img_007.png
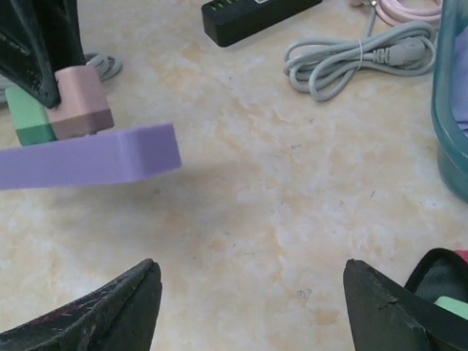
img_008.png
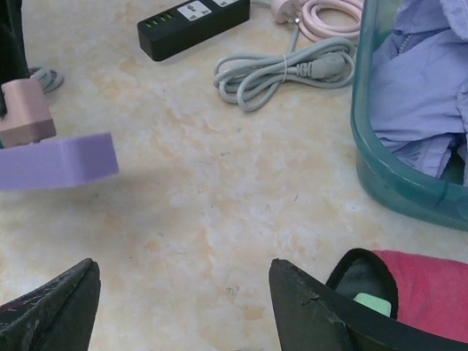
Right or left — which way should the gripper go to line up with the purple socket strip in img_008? Left.
